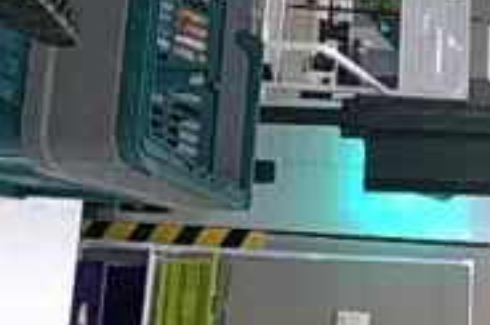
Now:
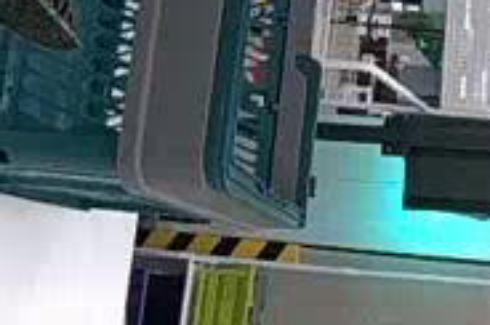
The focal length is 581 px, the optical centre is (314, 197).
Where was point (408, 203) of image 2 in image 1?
[369, 185]
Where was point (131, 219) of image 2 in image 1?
[75, 208]
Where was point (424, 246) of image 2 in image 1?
[388, 228]
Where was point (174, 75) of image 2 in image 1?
[81, 45]
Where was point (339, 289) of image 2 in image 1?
[304, 274]
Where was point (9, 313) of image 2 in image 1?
out of view
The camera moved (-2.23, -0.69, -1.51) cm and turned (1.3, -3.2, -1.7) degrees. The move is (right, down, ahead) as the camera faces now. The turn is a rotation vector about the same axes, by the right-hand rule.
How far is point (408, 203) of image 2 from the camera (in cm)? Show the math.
In image 1: (369, 185)
Lens distortion: small
Corrected for the turn = (369, 185) rotated by (-1.3, 3.2, 1.7) degrees = (402, 200)
Parallax in x = 402 - 408 = -6 px, too small to triangulate
Estimated depth ≈ 167.9 cm
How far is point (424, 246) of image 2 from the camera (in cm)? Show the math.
In image 1: (388, 228)
Lens distortion: small
Corrected for the turn = (388, 228) rotated by (-1.3, 3.2, 1.7) degrees = (420, 244)
Parallax in x = 420 - 424 = -4 px, too small to triangulate
Estimated depth ≈ 230.3 cm
